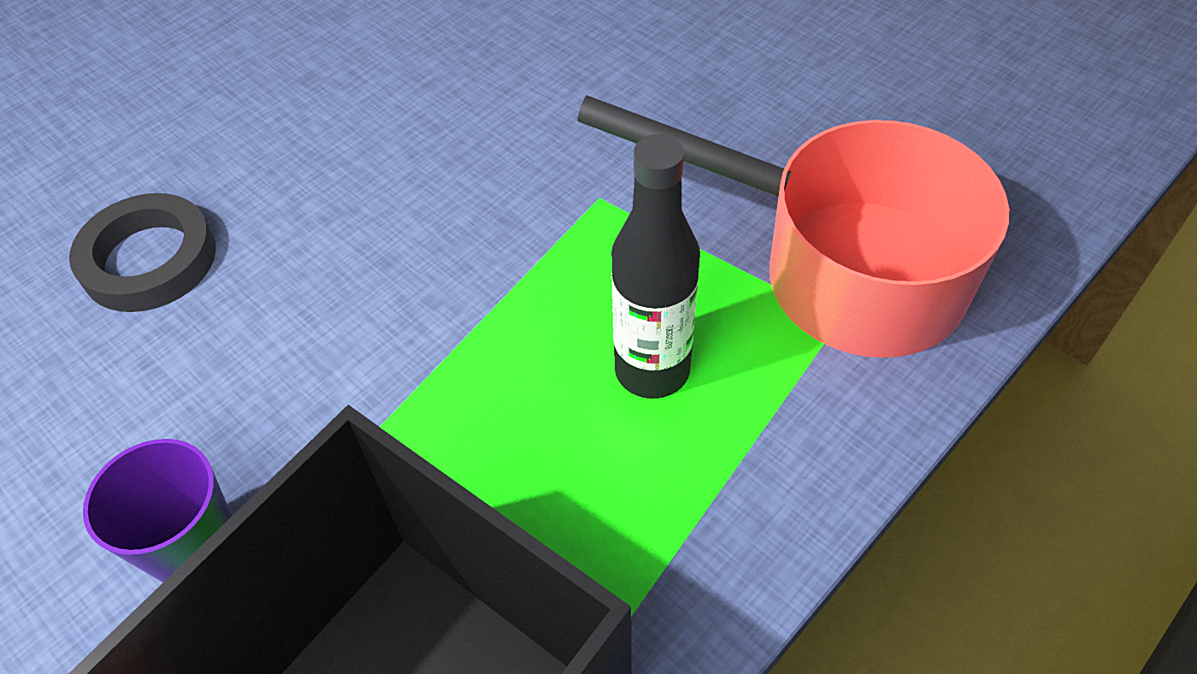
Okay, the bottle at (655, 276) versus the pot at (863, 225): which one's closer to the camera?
the bottle

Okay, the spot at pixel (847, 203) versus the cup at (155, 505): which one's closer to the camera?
the cup at (155, 505)

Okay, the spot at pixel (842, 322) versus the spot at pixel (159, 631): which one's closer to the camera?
the spot at pixel (159, 631)

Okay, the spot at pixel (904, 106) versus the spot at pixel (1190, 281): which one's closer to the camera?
the spot at pixel (904, 106)

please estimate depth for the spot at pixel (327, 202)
~0.893 meters

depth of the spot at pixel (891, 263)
~0.828 meters

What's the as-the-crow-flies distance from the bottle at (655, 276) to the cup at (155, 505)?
~0.375 meters

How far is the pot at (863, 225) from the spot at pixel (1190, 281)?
~1.038 meters

